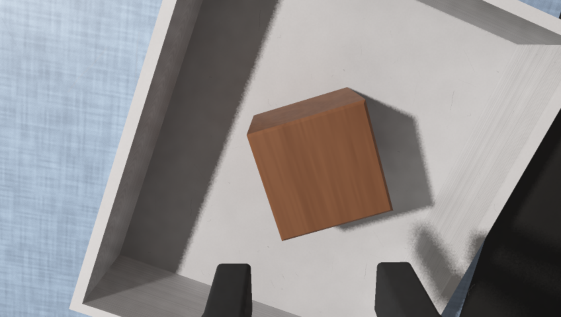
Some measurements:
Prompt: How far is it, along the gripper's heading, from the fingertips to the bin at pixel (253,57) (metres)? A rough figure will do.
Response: Close to 0.13 metres.

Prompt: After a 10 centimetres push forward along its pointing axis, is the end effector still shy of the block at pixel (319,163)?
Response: No

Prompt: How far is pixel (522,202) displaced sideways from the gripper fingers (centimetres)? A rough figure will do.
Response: Roughly 14 centimetres right for pixel (522,202).

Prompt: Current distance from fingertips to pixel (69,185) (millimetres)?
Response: That's about 194 millimetres.

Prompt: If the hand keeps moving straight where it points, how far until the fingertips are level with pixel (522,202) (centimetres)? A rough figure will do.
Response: Estimated 14 centimetres.

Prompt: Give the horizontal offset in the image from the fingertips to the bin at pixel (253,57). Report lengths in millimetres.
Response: About 24 millimetres left.

